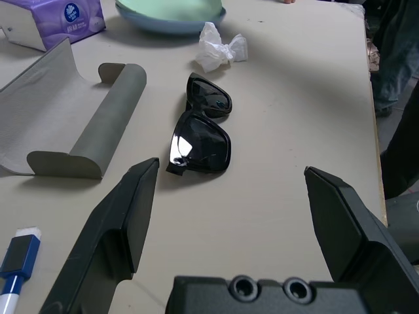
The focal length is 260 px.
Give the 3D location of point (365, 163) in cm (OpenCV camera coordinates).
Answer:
(14.6, 0.4, 23.9)

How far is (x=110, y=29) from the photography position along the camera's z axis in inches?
17.77

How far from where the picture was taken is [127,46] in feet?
1.32

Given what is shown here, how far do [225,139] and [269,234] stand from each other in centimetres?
9.5

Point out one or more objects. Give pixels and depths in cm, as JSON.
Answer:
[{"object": "sunglasses", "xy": [199, 127], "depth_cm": 23.6}]

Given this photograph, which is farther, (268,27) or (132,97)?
(268,27)

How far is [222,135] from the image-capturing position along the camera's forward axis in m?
0.24

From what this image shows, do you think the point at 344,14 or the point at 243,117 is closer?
the point at 243,117

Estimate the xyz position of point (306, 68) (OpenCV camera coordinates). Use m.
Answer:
(0.139, -0.129, 0.367)

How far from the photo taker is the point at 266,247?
0.18 metres

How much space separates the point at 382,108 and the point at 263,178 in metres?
1.53

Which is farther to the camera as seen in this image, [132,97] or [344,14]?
[344,14]

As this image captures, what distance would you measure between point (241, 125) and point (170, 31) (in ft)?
0.73

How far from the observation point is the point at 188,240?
0.597 feet

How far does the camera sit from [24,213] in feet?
0.62

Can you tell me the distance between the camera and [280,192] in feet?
0.70

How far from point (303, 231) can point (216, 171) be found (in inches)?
3.23

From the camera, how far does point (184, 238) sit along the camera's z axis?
183 millimetres
